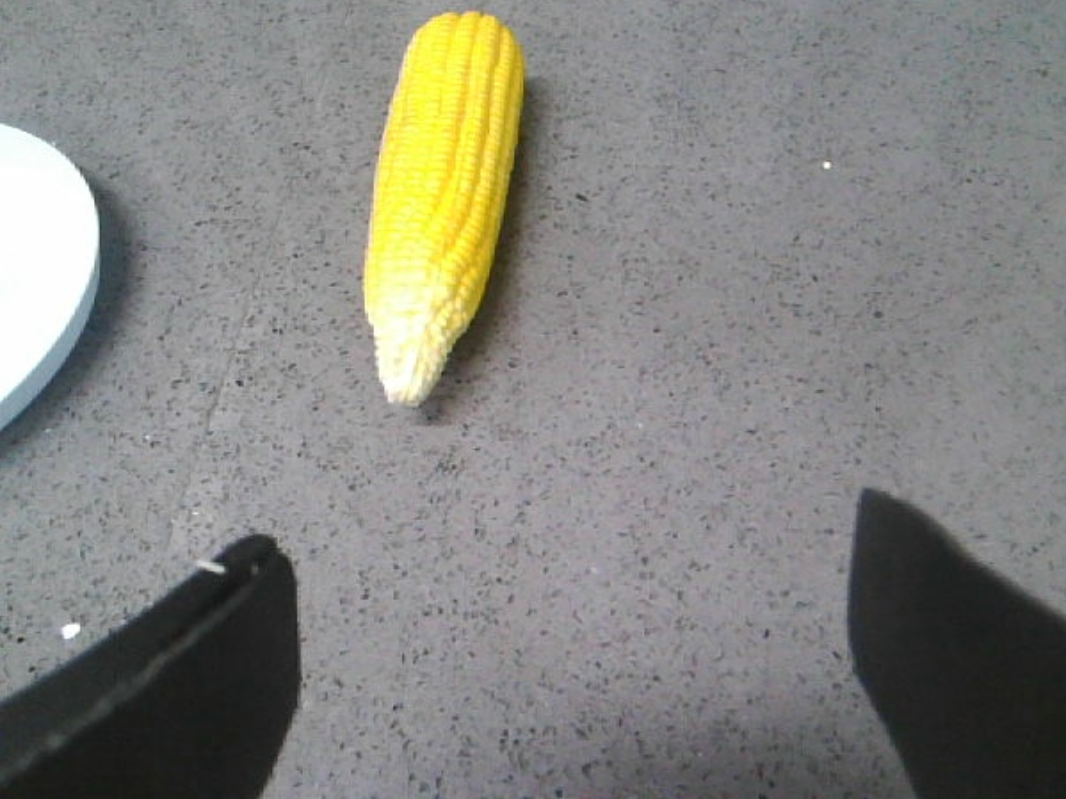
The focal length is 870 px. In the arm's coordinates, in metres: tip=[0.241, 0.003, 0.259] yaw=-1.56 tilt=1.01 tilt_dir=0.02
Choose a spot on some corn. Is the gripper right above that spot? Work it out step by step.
Corn: pixel (442, 193)
Spot straight below the gripper: below the image
Offset right in the image ~ -0.048 m
Offset up in the image ~ 0.185 m
Image right, in the arm's axes = (cos(yaw), sin(yaw)) = (cos(-1.56), sin(-1.56)) = (0.011, -1.000)
Image up, in the arm's axes = (-sin(yaw), cos(yaw)) = (1.000, 0.011)
Move = offset right * image right + offset up * image up = -0.048 * (0.011, -1.000) + 0.185 * (1.000, 0.011) = (0.184, 0.050) m
Target = tip + move = (0.241, 0.003) + (0.184, 0.050) = (0.425, 0.053) m
Length of the move = sqrt(0.184**2 + 0.050**2) = 0.191 m
Lined up (within 0.02 m)? 0.191 >= 0.02, so no
